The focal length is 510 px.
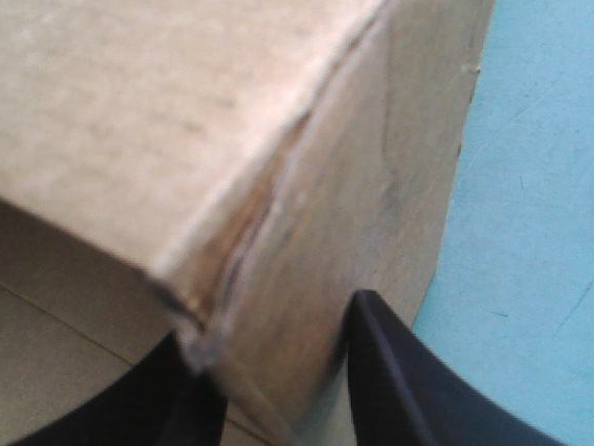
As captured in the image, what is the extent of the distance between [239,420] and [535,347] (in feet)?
0.409

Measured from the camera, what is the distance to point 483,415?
0.074m

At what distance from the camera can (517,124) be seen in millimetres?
264

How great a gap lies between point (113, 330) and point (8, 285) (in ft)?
0.217

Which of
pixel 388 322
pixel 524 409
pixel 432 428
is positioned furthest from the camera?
pixel 524 409

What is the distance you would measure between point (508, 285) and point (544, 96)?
0.108 metres

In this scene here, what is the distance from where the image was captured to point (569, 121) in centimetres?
26.0

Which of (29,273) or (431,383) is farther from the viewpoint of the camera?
(29,273)

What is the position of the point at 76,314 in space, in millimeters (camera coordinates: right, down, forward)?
(-108, 44, 253)

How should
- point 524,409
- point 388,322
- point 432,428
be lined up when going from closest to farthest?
point 432,428 → point 388,322 → point 524,409

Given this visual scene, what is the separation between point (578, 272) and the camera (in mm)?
226

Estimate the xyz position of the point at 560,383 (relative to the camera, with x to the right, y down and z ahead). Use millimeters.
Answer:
(102, 62, 208)

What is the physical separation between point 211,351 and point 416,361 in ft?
0.129

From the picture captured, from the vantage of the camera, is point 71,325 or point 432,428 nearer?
point 432,428

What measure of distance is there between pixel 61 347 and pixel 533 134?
0.252m

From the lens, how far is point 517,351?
215 millimetres

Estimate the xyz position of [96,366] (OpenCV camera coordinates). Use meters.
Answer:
(-0.093, 0.066, 0.241)

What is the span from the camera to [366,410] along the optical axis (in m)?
0.102

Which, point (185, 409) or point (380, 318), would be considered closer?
point (185, 409)

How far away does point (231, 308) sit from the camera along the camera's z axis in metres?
0.064

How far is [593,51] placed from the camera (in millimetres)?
277

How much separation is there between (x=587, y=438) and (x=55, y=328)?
0.232 m

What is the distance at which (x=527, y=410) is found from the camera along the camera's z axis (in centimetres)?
20.6
